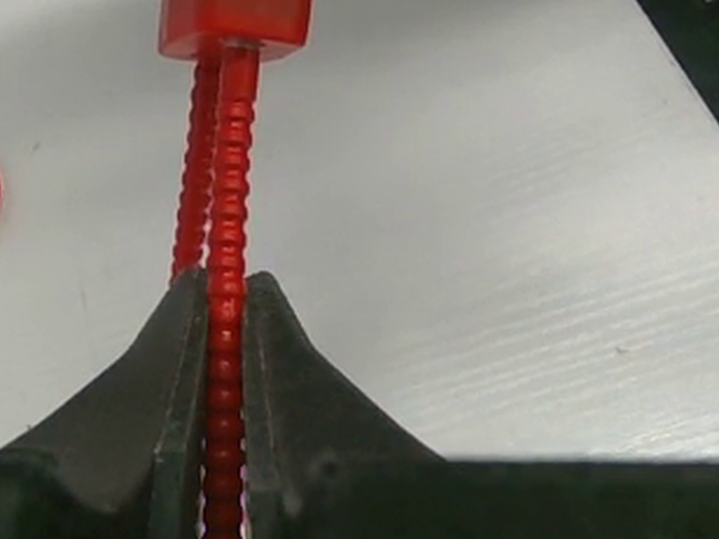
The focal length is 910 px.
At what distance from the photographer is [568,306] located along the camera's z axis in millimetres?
313

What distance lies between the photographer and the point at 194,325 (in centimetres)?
11.7

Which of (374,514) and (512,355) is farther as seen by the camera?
(512,355)

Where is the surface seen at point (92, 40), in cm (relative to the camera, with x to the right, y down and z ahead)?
(-11.9, -10.1, 38.6)

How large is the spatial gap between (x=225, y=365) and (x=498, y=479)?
0.284 feet

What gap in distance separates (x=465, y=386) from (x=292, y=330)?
194mm

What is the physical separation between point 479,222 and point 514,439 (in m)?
0.08

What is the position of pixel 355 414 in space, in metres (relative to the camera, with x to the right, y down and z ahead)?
(-0.001, 0.014, 0.091)

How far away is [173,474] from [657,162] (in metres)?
0.29

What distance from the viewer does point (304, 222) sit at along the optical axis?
0.34 m

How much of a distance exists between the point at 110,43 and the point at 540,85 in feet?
0.60

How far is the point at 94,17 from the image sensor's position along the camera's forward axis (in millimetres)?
392

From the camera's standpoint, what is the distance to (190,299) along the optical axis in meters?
0.13

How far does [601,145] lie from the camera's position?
1.106 ft

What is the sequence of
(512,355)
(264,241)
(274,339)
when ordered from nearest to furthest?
(274,339) → (512,355) → (264,241)

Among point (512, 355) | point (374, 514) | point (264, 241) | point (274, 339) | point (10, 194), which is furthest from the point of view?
point (10, 194)

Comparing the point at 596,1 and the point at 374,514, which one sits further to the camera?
the point at 596,1

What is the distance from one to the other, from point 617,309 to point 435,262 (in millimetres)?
61

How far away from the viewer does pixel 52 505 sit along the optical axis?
0.119 feet

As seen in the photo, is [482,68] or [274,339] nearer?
[274,339]

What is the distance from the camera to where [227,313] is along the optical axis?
12.3 centimetres

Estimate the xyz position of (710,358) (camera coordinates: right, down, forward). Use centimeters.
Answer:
(10.8, 2.7, 30.1)

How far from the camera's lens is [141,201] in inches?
13.70
